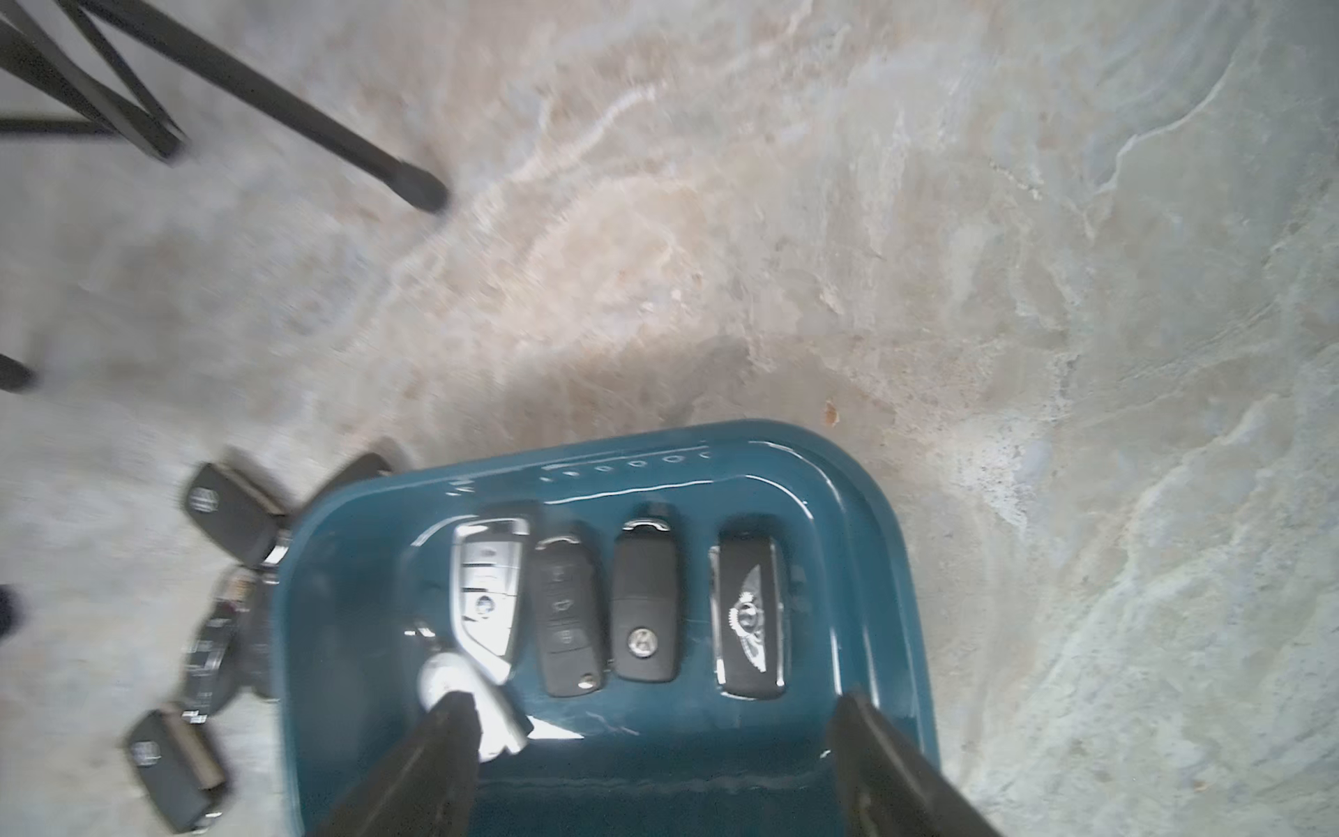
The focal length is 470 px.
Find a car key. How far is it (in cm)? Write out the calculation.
Location: (644, 614)
Edge pixels: (611, 600), (680, 600)
Apparent span = 680 − 611 = 69 px
Physical span ≈ 3.2 cm
Distance = focal length × physical span / apparent span = 470 × 3.2 / 69 = 21.8 cm
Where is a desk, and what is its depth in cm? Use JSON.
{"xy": [941, 218], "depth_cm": 22.1}
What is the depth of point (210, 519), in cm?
26.2
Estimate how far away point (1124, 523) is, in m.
0.201
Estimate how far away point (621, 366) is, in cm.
24.6
